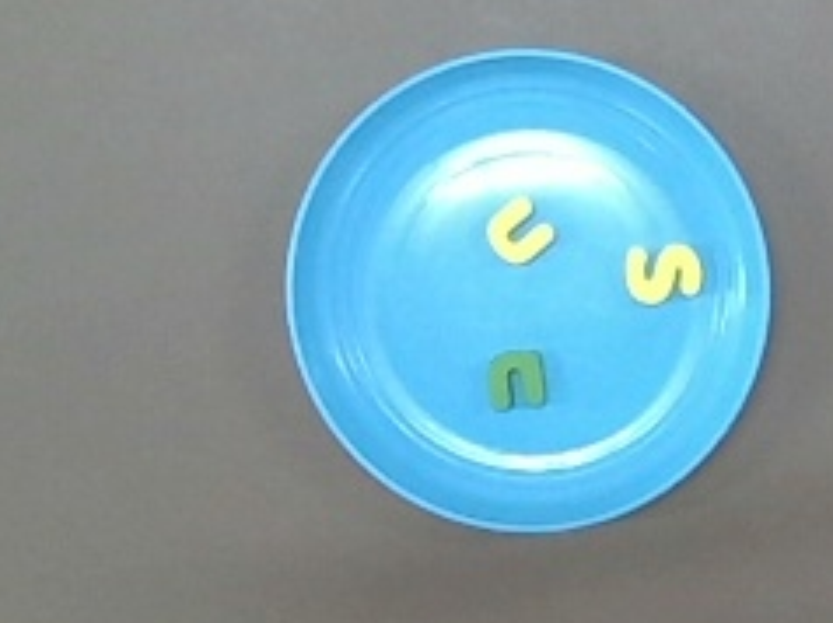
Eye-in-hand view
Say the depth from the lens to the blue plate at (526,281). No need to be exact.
The camera is 57 cm from the blue plate at (526,281).
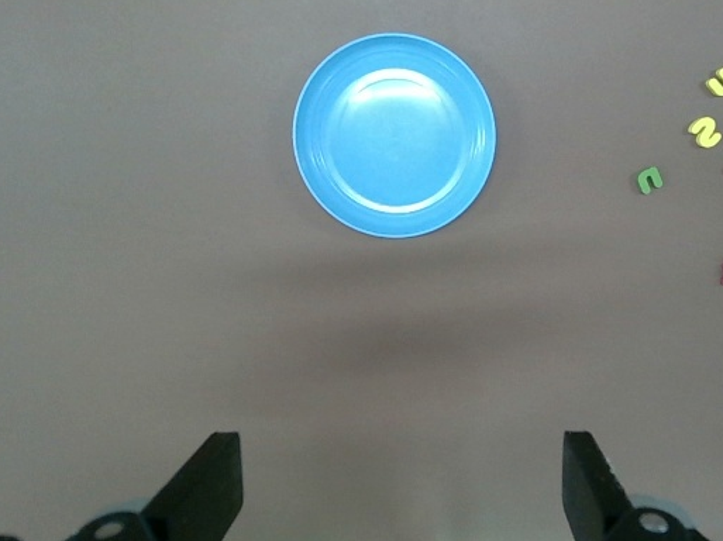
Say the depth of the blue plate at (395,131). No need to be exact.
The camera is 55 cm from the blue plate at (395,131).
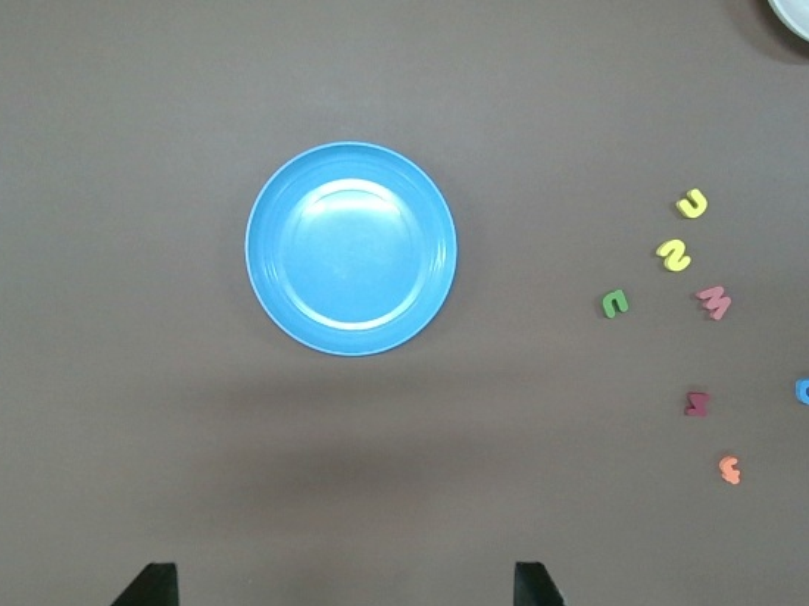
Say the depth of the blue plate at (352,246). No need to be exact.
The camera is 55 cm from the blue plate at (352,246).
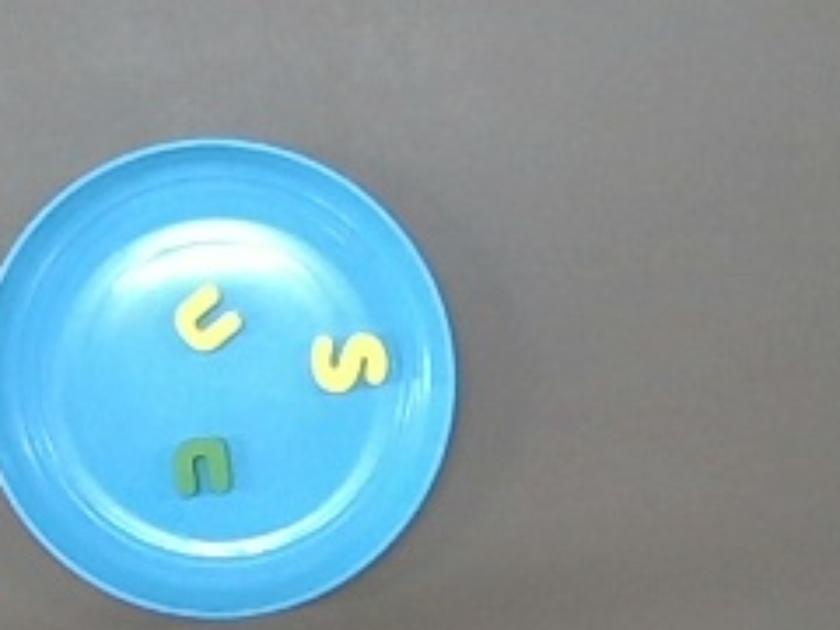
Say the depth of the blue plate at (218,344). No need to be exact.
The camera is 57 cm from the blue plate at (218,344).
